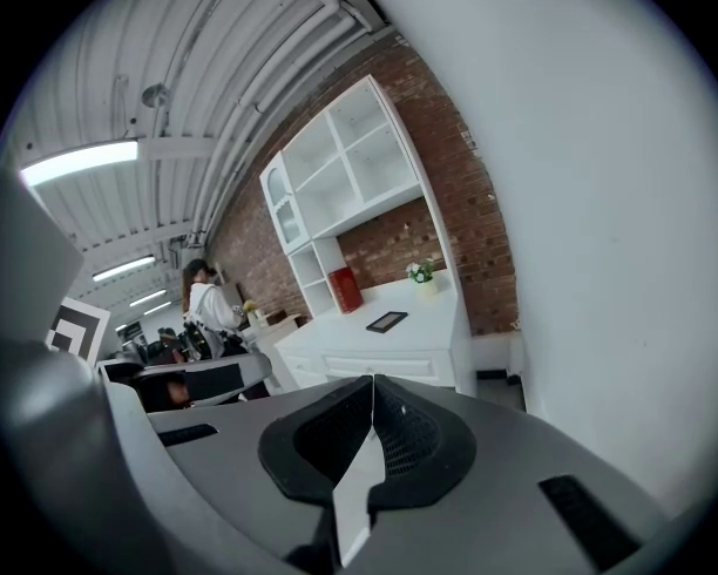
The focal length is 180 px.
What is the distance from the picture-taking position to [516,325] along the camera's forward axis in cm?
82.0

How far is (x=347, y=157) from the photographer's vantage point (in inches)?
30.48

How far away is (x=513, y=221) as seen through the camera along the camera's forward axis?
1.869 ft

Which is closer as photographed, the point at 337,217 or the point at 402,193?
the point at 402,193

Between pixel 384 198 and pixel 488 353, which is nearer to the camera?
pixel 384 198

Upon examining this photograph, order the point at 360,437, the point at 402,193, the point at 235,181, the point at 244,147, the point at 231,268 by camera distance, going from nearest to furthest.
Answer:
the point at 360,437 → the point at 402,193 → the point at 244,147 → the point at 235,181 → the point at 231,268

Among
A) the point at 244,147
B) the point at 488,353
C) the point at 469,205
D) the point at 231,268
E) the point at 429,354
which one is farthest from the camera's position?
the point at 231,268

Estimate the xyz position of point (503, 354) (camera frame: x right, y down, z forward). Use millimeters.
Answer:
(896, 420, 860)

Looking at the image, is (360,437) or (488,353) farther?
(488,353)

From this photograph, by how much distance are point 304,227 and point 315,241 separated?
107mm

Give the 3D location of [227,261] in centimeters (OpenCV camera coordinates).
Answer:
(-230.7, -46.7, 273.0)

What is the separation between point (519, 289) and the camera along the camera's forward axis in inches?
28.58

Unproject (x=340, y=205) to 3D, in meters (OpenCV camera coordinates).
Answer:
(-0.127, -0.552, 1.144)

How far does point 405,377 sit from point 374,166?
1.101 meters

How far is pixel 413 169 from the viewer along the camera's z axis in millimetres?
638

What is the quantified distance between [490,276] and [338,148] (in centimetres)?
106.5

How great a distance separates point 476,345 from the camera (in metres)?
0.952

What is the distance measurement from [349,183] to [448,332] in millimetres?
1045

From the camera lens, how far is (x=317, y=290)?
134.7cm

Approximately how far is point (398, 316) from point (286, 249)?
2.974 ft

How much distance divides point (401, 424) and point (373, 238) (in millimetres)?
1168

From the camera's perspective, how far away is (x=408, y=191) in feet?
2.354

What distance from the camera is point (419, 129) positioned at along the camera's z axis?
783 millimetres
